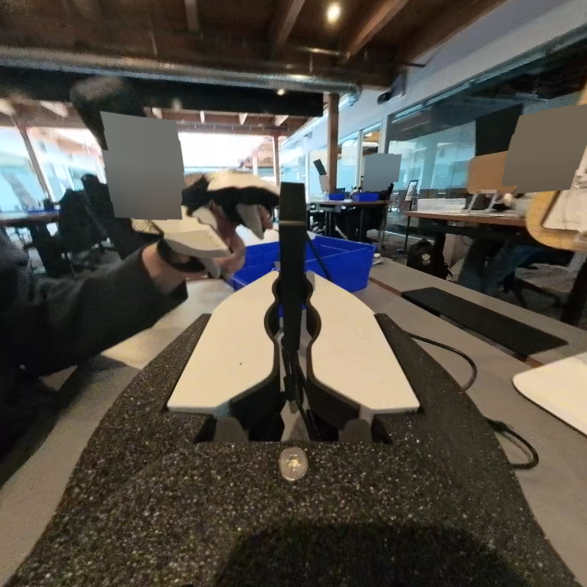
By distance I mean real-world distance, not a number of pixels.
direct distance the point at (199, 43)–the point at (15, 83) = 278 cm.
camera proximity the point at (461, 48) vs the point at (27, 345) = The point at (27, 345).
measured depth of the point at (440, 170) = 434 cm.
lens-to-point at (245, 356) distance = 8 cm.
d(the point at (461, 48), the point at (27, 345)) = 572 cm.
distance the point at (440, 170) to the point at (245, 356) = 545 cm.
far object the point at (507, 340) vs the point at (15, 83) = The point at (15, 83).
